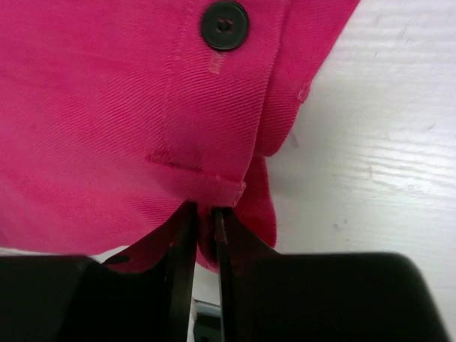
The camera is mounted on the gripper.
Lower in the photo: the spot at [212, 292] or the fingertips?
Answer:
the spot at [212, 292]
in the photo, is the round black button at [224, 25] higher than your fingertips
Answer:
yes
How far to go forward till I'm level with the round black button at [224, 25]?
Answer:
about 1.5 inches
